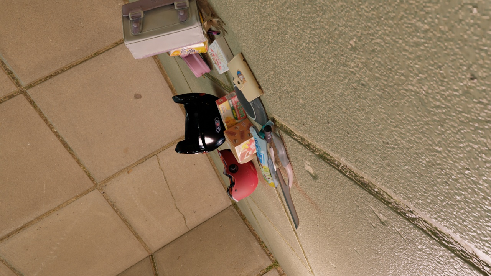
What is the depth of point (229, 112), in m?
1.122
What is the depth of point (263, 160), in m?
1.020
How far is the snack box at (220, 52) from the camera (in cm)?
99.4
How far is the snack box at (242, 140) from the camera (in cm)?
116.0
